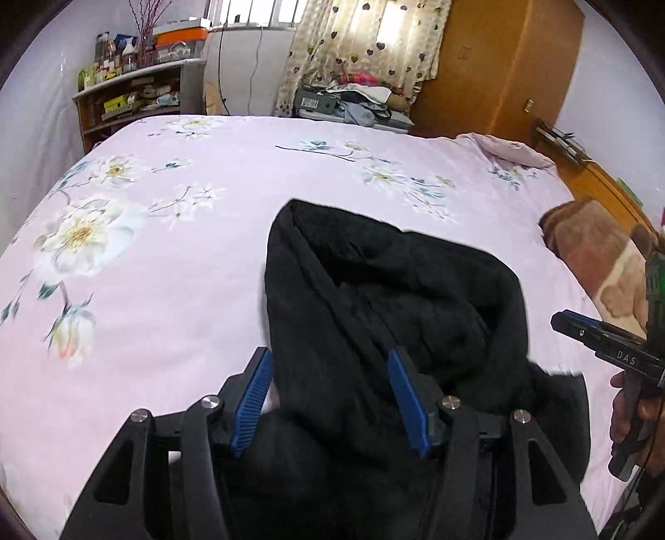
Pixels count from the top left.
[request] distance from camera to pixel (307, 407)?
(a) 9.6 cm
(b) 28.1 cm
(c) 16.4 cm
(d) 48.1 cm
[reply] (c) 16.4 cm
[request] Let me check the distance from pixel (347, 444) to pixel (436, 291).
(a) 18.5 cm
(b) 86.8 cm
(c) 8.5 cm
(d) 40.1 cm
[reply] (a) 18.5 cm
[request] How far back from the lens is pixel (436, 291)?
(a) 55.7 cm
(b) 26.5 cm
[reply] (b) 26.5 cm
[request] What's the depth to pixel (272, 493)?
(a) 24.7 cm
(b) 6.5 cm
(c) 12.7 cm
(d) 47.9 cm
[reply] (c) 12.7 cm
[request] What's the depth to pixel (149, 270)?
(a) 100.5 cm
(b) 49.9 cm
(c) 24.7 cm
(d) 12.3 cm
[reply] (c) 24.7 cm
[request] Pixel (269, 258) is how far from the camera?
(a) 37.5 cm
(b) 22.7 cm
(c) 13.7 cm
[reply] (b) 22.7 cm
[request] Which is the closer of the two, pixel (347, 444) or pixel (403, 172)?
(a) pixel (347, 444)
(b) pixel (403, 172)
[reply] (a) pixel (347, 444)
